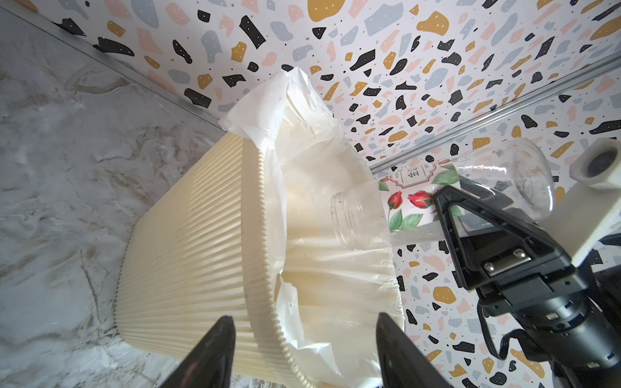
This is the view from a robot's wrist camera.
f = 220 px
If the gripper's fingertips can travel only 0.3 metres, is the jar at pixel x=470, y=181 within reach?

yes

Taking the jar at pixel x=470, y=181 as the fixed target, in which direction, right or left, must the white bag at pixel x=302, y=141 travel within the frame?

right

Is 0.1 metres forward too far, in the sense that the gripper's fingertips would go past the white bag at pixel x=302, y=141?

no

